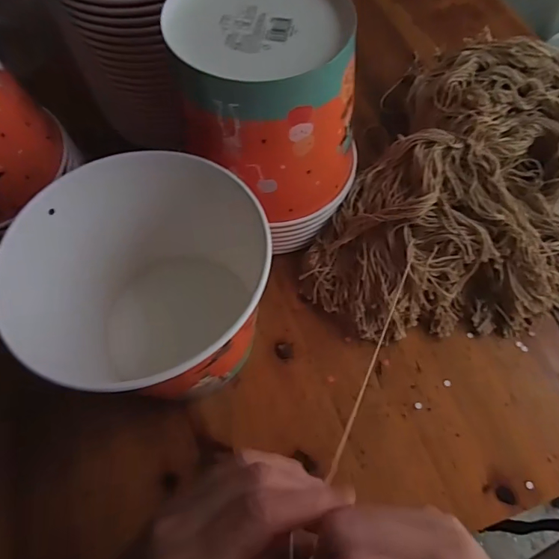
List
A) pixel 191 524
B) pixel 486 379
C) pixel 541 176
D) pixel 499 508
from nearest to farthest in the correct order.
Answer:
pixel 191 524 < pixel 499 508 < pixel 486 379 < pixel 541 176

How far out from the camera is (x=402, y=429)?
34.3 centimetres

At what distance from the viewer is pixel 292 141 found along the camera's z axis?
29.9 cm

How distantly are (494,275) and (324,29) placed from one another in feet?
0.789

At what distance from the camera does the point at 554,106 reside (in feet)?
1.313

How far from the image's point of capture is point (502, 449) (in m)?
0.331

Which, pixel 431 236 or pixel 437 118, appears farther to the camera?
pixel 437 118

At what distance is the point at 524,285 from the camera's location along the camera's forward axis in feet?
1.191

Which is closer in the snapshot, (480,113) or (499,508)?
(499,508)

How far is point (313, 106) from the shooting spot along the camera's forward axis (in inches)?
11.15

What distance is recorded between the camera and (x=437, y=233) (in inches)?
13.86

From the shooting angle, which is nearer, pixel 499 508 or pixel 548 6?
pixel 499 508

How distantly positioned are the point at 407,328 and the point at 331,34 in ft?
0.790

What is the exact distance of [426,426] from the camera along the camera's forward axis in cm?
34.3

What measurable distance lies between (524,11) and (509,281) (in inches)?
38.84

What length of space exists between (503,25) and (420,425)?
0.540 metres

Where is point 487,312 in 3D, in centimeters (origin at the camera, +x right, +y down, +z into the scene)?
(18.6, 2.9, 37.0)

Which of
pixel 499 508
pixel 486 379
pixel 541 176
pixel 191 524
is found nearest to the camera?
pixel 191 524

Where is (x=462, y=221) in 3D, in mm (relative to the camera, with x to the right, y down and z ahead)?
(153, -48, 346)

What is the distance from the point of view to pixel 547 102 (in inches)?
15.59

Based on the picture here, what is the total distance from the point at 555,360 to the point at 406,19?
0.472 meters

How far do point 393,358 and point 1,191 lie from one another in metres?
0.353

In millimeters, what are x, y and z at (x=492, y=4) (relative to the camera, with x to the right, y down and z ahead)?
(294, -380, 575)
